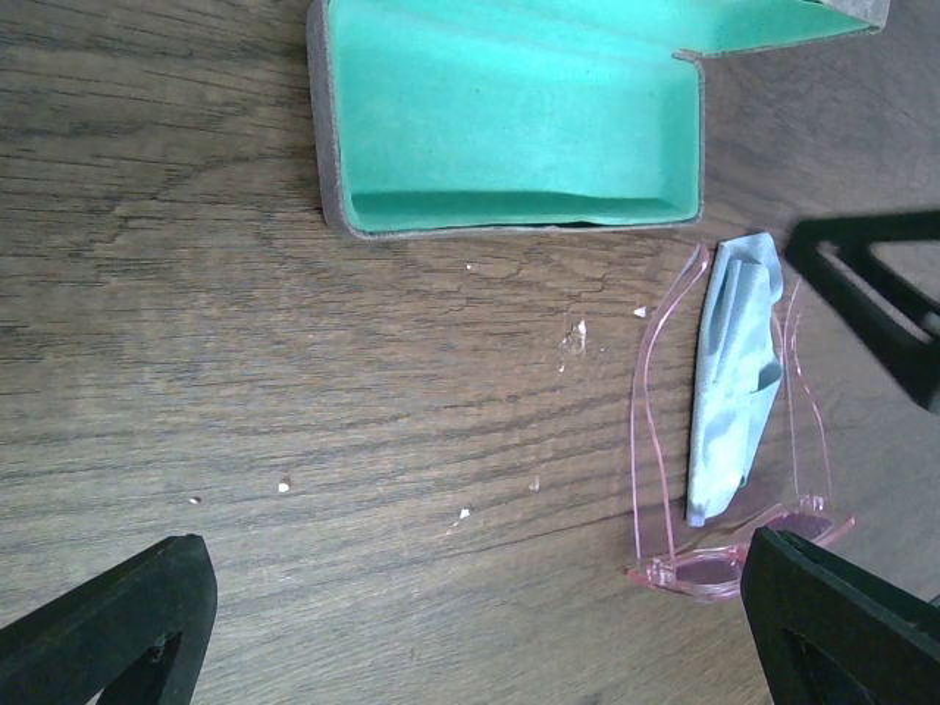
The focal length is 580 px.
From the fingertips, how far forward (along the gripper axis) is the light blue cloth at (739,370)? 19.3 cm
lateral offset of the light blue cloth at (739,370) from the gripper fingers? right: 13.5 cm
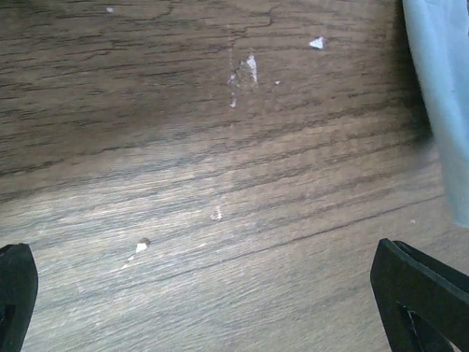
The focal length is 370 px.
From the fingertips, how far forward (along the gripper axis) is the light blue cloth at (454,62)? 11.9 cm
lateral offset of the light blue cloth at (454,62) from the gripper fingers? right: 13.4 cm
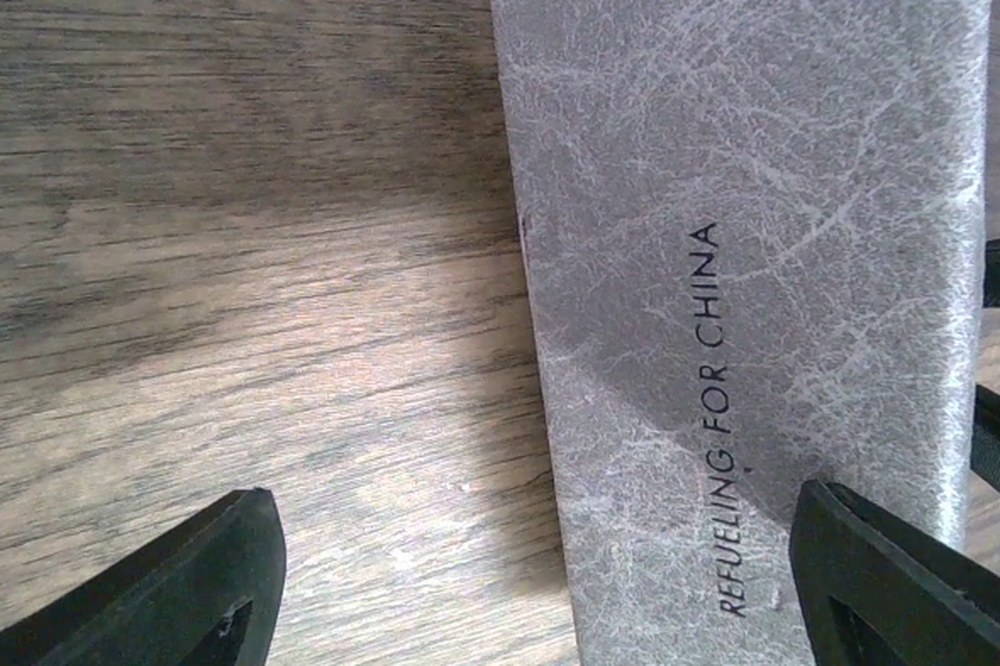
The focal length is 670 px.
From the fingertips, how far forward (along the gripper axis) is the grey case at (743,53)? 1.9 cm
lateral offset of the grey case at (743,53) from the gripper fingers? right: 2.7 cm
